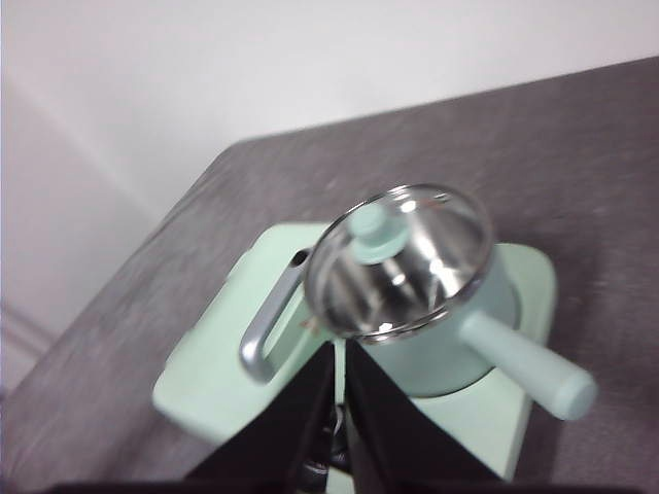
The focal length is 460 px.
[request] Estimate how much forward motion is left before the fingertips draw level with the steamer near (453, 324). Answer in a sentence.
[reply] Projected onto the approach axis, the distance from the fingertips to the steamer near (453, 324) comes to 17.1 cm.
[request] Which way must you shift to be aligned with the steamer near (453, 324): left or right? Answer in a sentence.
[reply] The lateral correction needed for the steamer near (453, 324) is to the right.
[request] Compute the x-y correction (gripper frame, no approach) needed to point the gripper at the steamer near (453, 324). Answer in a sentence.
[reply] The alignment correction needed for the steamer near (453, 324) in the gripper frame is 7.8 cm to the right and 9.2 cm down.
